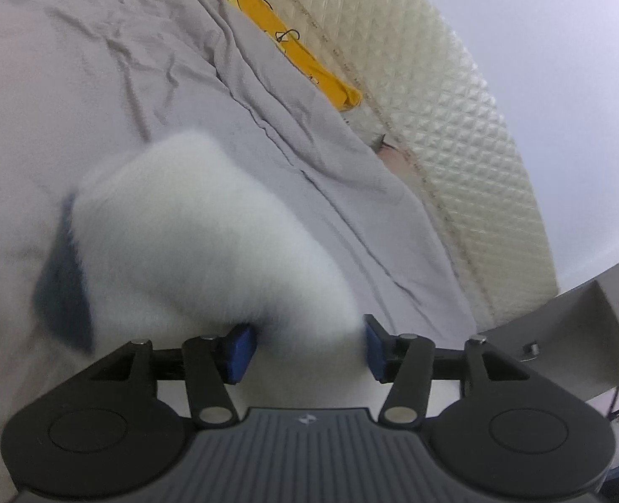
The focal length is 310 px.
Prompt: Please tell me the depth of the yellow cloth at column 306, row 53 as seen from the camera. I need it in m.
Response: around 0.818 meters

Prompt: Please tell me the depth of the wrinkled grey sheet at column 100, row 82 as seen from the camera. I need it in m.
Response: around 0.290 meters

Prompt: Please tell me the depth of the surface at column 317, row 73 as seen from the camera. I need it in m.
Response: around 0.828 meters

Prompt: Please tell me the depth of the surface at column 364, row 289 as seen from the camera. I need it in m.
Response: around 0.620 meters

